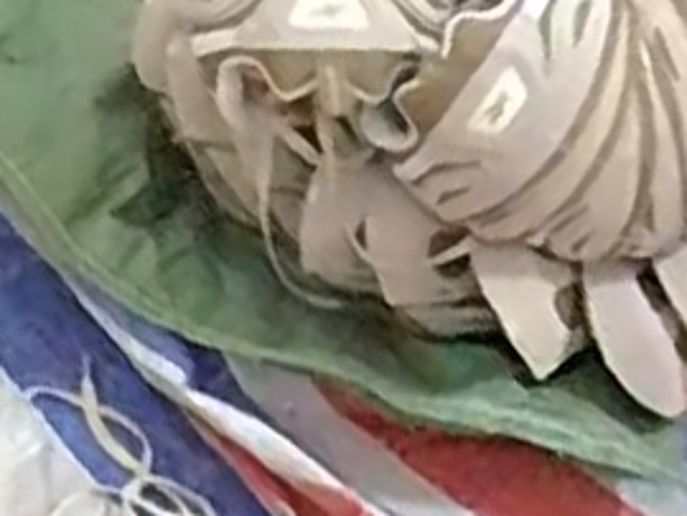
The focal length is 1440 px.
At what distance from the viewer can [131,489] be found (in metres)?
0.864

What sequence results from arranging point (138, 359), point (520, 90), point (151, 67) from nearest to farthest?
point (520, 90)
point (138, 359)
point (151, 67)

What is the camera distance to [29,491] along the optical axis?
30.23 inches

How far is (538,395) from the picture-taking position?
2.818 ft

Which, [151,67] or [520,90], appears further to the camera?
[151,67]

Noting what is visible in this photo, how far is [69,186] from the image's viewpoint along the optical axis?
0.904 meters

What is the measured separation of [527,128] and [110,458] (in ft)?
1.073

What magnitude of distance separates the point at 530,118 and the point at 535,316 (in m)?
0.159

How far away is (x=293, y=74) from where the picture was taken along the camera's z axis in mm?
744

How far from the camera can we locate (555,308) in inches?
34.00

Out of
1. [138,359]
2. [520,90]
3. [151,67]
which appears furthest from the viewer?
[151,67]

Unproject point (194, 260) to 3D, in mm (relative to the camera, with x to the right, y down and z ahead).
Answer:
(-97, 2, 936)

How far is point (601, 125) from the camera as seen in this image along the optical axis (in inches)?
30.07

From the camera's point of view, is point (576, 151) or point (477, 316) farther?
point (477, 316)

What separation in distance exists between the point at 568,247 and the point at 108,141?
1.003 feet

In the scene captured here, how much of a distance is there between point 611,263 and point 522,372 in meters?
0.088

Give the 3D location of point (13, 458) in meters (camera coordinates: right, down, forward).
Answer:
(-0.170, 0.104, 0.750)

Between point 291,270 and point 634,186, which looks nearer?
point 634,186

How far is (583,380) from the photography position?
0.882 metres

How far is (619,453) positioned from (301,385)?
199 millimetres

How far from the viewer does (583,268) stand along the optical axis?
0.863 m

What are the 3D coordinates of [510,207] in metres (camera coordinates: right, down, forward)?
(0.090, -0.028, 0.790)

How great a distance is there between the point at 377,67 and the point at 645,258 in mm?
225
